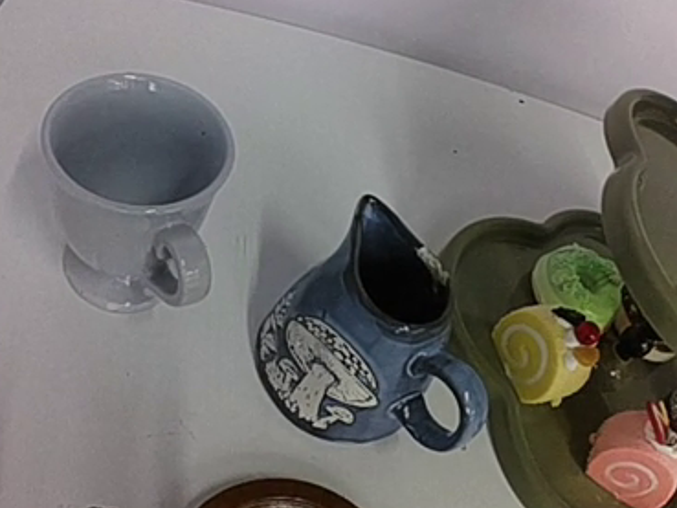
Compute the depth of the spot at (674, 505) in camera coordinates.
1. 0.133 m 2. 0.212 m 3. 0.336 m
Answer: 3. 0.336 m
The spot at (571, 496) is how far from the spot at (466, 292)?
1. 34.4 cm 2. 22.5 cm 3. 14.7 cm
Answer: 3. 14.7 cm
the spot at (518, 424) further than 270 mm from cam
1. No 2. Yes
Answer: 2. Yes
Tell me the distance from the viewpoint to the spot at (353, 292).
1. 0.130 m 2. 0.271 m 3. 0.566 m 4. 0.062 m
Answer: 2. 0.271 m
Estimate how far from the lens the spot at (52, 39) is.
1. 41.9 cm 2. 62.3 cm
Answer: 1. 41.9 cm
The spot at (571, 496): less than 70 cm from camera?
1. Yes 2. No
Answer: 1. Yes
